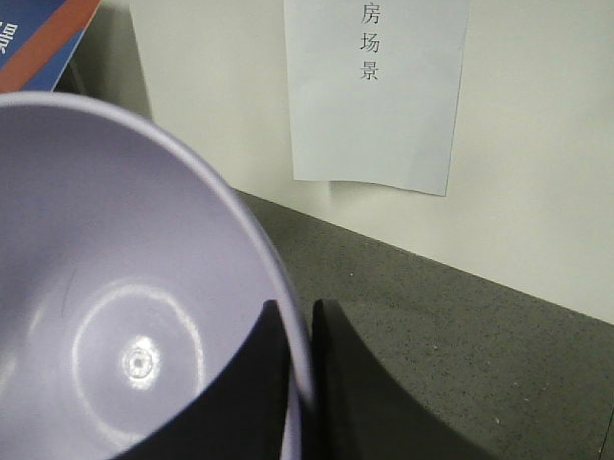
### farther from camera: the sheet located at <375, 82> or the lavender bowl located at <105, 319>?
The sheet.

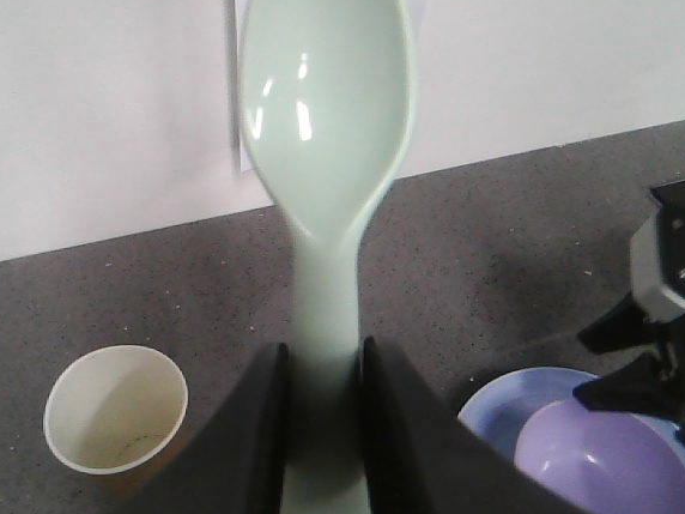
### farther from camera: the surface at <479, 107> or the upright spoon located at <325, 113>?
The surface at <479, 107>.

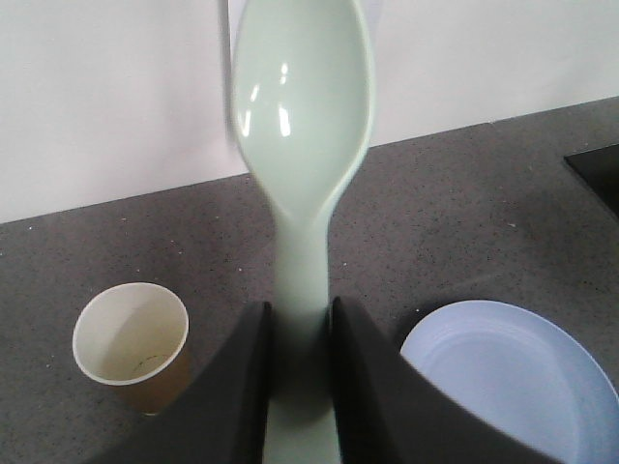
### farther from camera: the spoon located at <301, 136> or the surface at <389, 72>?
The surface at <389, 72>.

